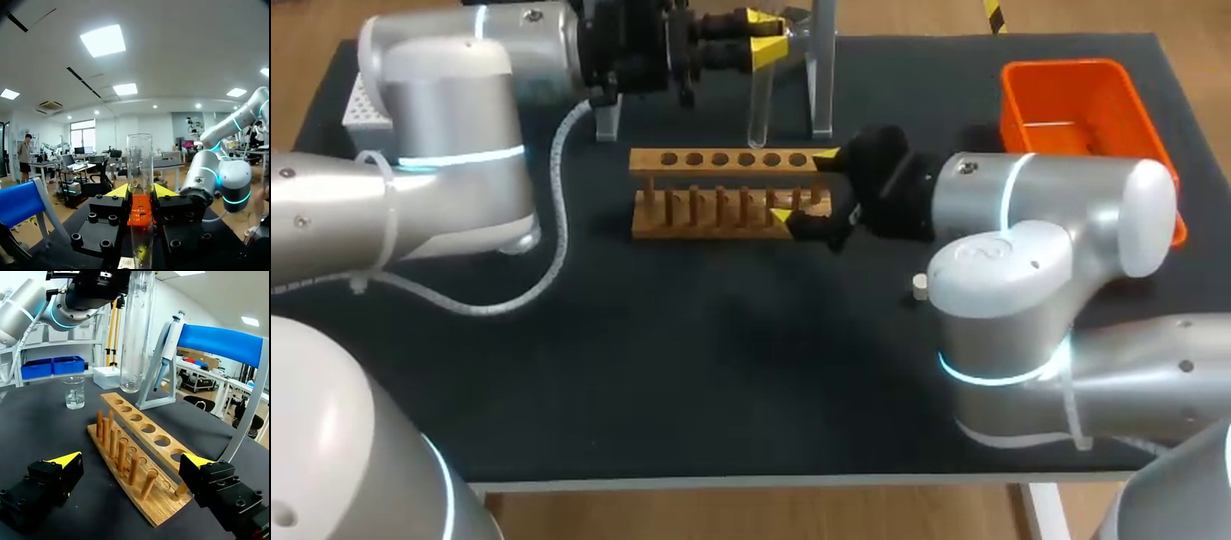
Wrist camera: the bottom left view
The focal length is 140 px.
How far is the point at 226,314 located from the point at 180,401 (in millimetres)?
4906

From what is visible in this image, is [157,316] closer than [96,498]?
No

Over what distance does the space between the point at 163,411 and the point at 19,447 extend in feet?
1.335

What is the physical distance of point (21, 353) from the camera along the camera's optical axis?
1.304m

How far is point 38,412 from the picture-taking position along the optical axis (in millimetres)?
338

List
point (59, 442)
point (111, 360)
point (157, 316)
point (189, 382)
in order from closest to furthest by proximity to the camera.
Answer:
point (59, 442) < point (111, 360) < point (157, 316) < point (189, 382)

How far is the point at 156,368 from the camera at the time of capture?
0.382 metres

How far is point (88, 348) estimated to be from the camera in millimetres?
2104

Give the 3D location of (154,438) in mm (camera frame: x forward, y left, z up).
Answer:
(174, -26, -43)

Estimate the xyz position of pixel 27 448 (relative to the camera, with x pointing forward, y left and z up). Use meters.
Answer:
(0.210, 0.220, -0.088)

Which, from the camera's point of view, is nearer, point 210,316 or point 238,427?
point 238,427

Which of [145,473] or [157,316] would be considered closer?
[145,473]

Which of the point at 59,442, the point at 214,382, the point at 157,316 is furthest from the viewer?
the point at 214,382

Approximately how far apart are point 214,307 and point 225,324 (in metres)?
1.858

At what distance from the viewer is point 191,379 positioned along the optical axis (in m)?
3.111

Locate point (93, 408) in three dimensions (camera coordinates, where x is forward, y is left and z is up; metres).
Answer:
(0.394, 0.121, -0.009)

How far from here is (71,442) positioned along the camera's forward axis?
0.256m

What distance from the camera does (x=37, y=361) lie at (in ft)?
5.349

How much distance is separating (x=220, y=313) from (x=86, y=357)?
14.672ft

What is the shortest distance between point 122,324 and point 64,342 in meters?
1.275

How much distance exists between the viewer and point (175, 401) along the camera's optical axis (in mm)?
506

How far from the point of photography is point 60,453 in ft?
0.731

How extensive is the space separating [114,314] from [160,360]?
4.970 ft
